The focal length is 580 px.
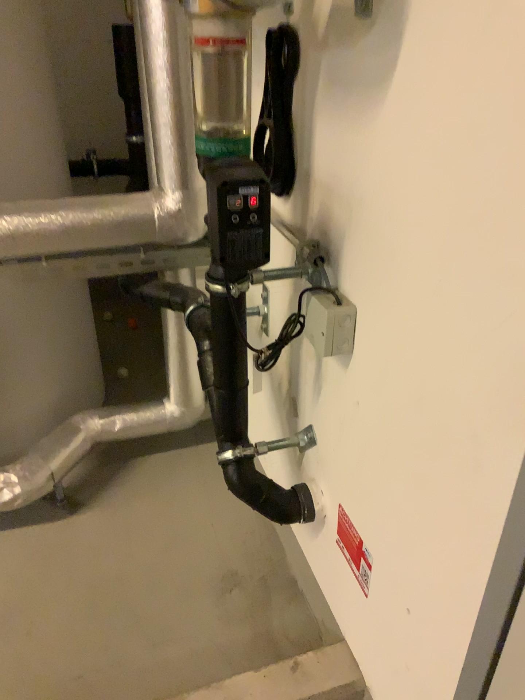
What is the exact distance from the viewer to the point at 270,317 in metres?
1.10

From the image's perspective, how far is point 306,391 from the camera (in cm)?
111

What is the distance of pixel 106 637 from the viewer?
1.26 metres

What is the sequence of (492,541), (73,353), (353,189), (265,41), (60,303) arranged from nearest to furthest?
1. (492,541)
2. (353,189)
3. (265,41)
4. (60,303)
5. (73,353)

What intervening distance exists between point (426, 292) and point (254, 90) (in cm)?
51

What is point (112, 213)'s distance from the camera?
1.13m

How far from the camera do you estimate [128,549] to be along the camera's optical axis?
1.47 m

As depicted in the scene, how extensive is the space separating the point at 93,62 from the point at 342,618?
7.03 ft

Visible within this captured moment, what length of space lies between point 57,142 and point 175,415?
0.81m

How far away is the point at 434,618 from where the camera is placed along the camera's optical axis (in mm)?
761

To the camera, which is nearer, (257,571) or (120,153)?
(257,571)

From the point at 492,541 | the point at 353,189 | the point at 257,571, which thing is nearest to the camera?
the point at 492,541

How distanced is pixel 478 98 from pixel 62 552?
1388 mm

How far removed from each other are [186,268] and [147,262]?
0.09m

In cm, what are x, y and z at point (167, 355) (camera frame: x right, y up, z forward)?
(-28, -4, 173)

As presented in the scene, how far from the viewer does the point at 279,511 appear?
1095 millimetres

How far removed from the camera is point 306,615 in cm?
130

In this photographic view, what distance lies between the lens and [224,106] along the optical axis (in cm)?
82

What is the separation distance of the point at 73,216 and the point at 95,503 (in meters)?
0.84

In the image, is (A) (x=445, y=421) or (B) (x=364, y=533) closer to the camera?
(A) (x=445, y=421)

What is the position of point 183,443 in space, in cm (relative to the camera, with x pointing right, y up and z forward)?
(-25, -32, 183)

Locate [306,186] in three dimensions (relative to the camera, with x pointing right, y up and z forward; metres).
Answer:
(0.08, 0.26, 0.98)
